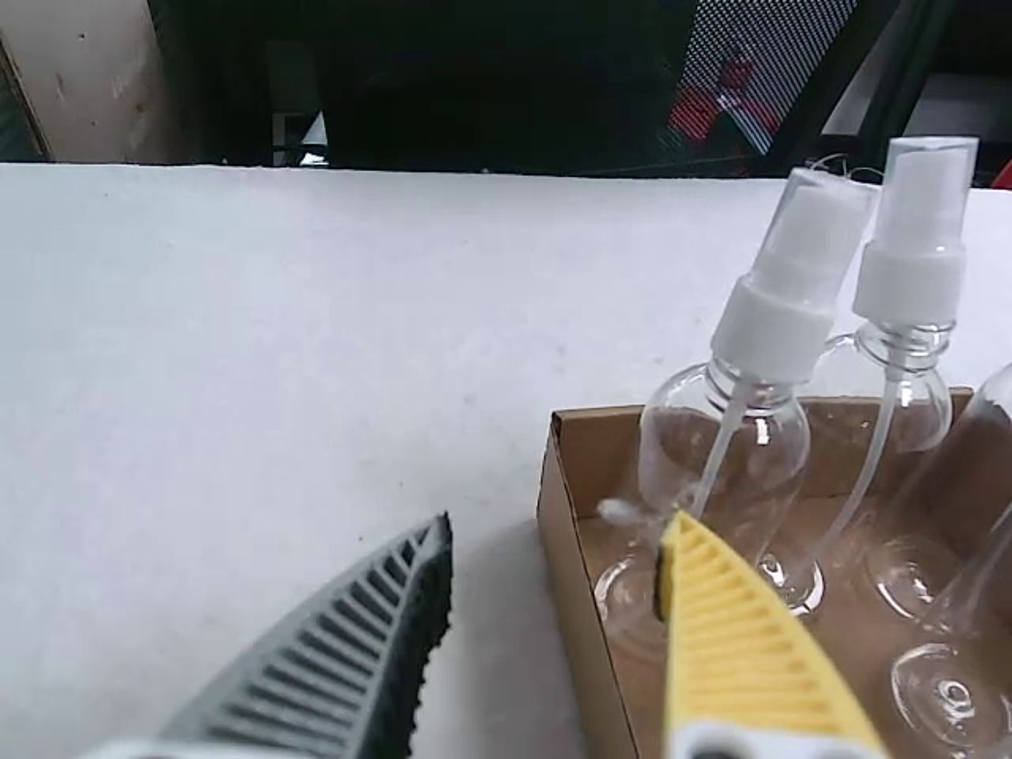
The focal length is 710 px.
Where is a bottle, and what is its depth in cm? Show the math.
Pixel: (721, 454)
Endpoints: (655, 394), (808, 434)
Size in the image = √((808 - 655)² + (434 - 394)²) = 158 px
Actual size ≈ 3.9 cm
Distance from the camera = focal length × actual size / size in the image = 710 × 3.9 / 158 = 17.5 cm
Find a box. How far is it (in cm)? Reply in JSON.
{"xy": [571, 533], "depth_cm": 21.0}
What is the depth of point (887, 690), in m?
0.22
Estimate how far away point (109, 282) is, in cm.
35.4
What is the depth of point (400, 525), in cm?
26.3
